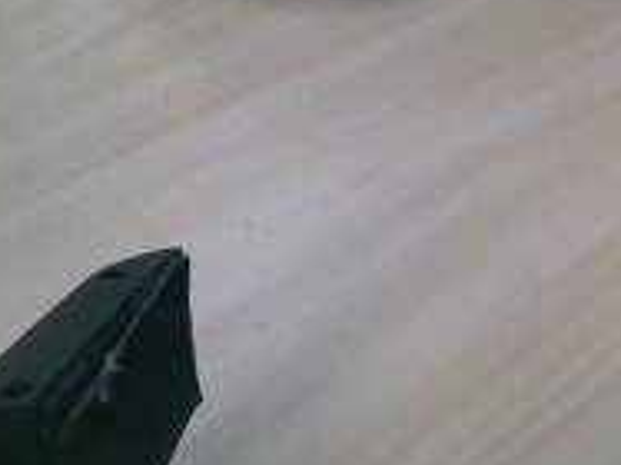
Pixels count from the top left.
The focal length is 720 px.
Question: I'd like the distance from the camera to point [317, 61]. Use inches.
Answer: Around 7.5 in.

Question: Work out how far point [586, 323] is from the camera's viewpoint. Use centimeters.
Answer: Around 17.6 cm.

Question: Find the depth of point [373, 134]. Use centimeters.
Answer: Around 18.6 cm.

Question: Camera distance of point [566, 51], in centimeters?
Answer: Around 21.1 cm.

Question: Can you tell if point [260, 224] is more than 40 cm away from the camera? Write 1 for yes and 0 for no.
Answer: 0

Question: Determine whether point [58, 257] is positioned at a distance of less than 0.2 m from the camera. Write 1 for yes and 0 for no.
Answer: 1

